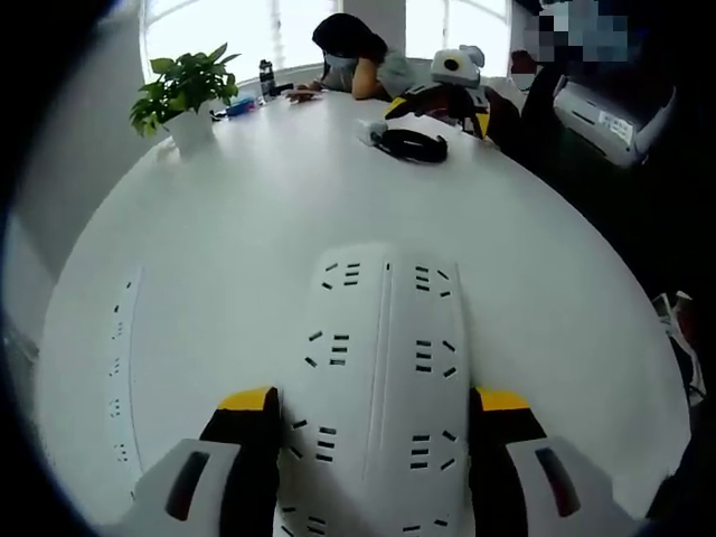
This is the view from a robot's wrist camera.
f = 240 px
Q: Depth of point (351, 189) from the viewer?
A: Looks like 24.6 cm.
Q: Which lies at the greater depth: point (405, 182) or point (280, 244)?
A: Point (405, 182) is the more distant one.
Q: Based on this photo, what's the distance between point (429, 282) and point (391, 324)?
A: Approximately 3.6 cm.
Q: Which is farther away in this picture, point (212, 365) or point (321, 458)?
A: Point (212, 365) sits farther back.
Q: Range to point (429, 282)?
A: Point (429, 282) sits about 13.1 cm away.
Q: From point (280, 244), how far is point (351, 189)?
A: Looks like 10.2 cm.
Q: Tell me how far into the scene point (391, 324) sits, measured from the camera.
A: Somewhere near 11.2 cm.
